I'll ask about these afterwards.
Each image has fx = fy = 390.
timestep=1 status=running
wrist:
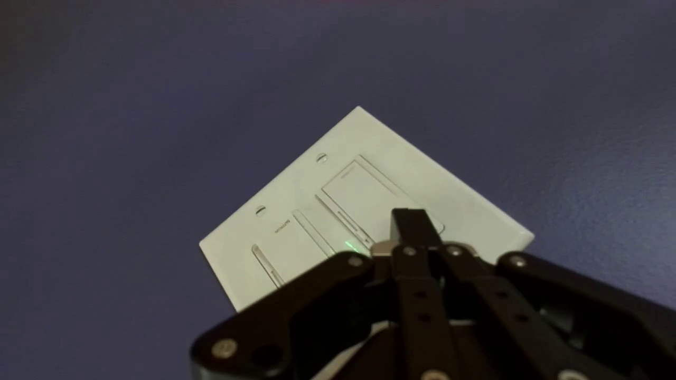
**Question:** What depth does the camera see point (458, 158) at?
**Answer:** 20.0 centimeters.

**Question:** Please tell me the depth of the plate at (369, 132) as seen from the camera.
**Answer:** 22.4 centimeters.

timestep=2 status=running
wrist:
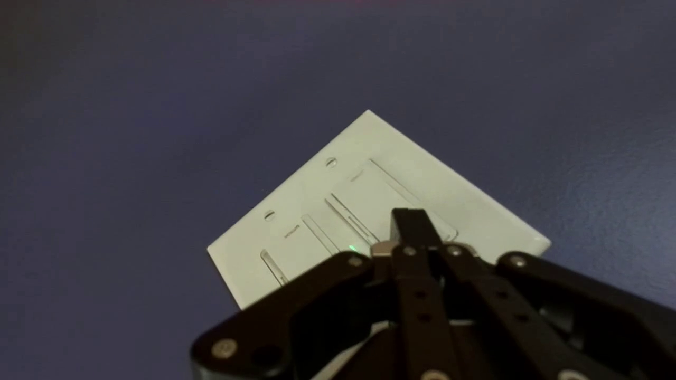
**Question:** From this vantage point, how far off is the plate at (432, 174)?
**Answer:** 19.7 centimeters.

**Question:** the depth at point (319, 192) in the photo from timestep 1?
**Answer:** 21.6 centimeters.

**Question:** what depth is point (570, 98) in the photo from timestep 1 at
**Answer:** 19.5 centimeters.

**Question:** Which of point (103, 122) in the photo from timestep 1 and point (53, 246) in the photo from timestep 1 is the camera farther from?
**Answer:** Point (103, 122) in the photo from timestep 1.

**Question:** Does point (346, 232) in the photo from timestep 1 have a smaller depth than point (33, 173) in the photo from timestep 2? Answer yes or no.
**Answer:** Yes.

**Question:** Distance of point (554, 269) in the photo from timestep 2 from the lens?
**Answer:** 11.6 centimeters.

